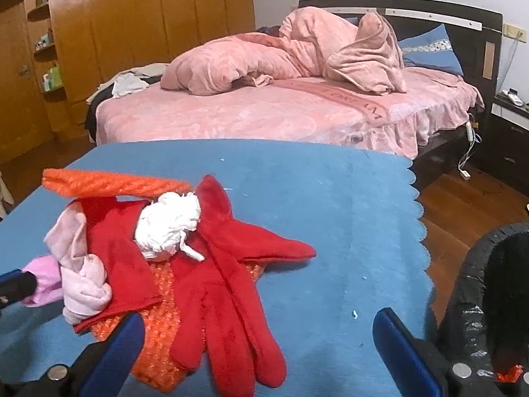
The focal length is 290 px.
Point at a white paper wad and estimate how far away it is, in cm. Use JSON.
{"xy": [166, 229], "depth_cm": 20.2}
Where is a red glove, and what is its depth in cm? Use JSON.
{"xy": [231, 308], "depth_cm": 17.1}
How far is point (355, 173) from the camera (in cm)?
33.4
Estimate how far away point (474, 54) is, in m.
1.173
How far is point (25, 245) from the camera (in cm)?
28.0
